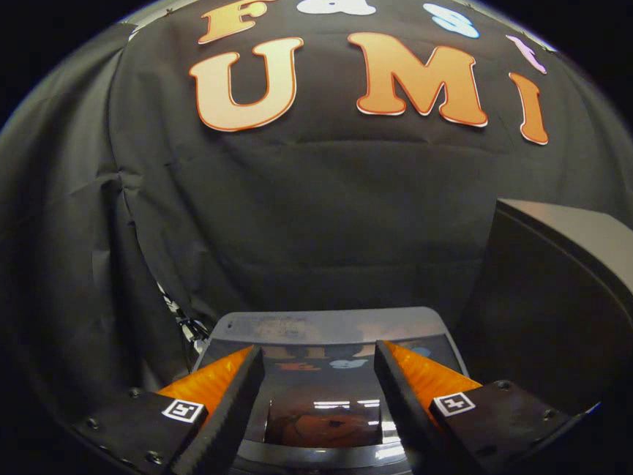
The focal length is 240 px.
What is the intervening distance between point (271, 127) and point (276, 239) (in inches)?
14.10

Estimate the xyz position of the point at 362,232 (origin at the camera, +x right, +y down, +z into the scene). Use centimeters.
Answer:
(12.7, -1.7, 64.6)

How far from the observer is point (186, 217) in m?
0.664

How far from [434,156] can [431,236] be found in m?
0.262

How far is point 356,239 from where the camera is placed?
65.6 centimetres

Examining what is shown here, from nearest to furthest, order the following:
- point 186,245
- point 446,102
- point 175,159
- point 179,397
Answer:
point 179,397 → point 446,102 → point 175,159 → point 186,245

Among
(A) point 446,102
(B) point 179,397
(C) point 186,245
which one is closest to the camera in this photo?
(B) point 179,397

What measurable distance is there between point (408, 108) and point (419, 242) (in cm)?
43.5

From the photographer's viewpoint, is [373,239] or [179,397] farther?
[373,239]

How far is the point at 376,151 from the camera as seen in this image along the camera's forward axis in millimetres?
544

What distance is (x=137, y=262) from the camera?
0.603 m

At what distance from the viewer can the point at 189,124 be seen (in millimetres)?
531

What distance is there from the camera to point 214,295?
0.791 metres

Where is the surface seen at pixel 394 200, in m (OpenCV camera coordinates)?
(0.208, -0.114, 0.599)

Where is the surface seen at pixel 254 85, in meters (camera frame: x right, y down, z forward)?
(-0.162, -0.460, 0.475)

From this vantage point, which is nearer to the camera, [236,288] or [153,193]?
[153,193]

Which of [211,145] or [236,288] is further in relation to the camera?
[236,288]

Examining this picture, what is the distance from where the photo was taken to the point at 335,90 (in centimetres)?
47.5

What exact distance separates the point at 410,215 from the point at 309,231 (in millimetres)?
288

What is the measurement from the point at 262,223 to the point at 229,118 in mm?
356

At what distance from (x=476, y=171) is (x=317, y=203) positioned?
18.77 inches

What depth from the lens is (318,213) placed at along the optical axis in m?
0.630

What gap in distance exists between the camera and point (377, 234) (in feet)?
2.115
